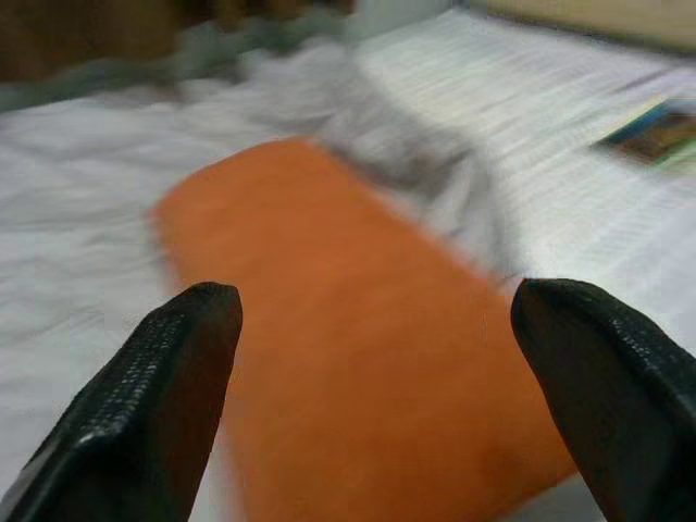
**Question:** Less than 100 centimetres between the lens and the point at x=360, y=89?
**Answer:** Yes.

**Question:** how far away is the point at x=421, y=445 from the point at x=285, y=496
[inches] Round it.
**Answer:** 3 inches.

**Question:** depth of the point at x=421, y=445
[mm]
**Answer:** 216 millimetres.

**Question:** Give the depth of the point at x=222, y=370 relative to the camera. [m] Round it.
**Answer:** 0.09 metres.

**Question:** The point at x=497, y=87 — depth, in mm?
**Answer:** 809 millimetres.

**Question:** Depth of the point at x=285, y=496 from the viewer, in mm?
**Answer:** 218 millimetres.

